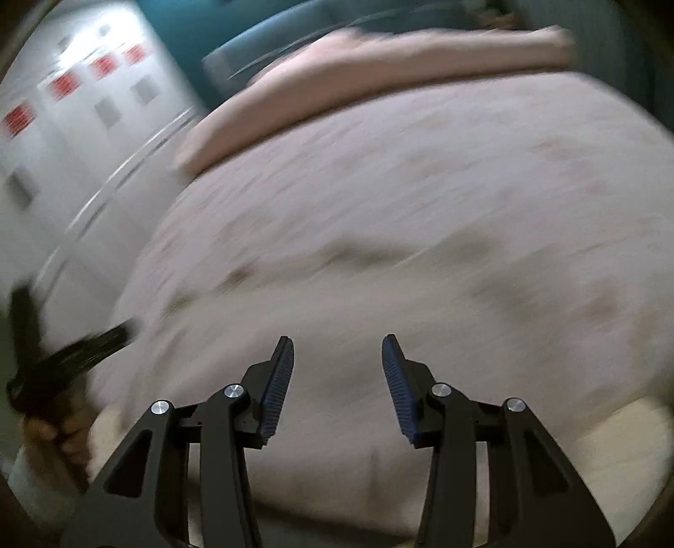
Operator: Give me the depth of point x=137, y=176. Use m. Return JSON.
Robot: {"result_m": 1.17}
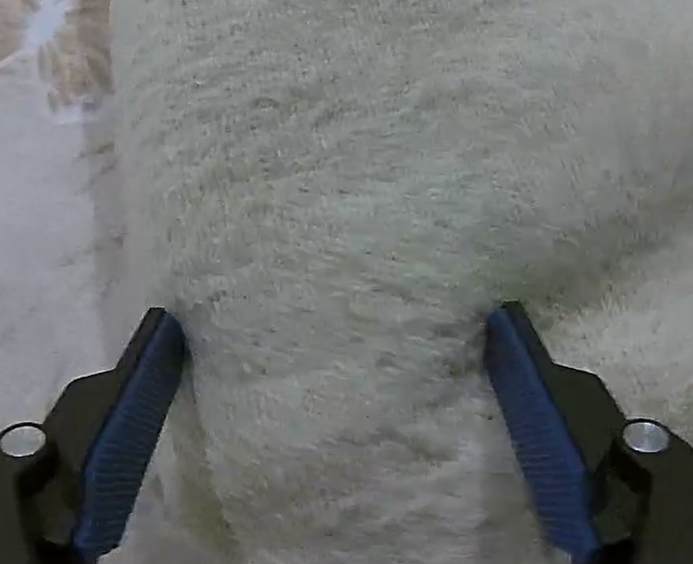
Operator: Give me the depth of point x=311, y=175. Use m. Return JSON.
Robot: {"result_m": 0.13}
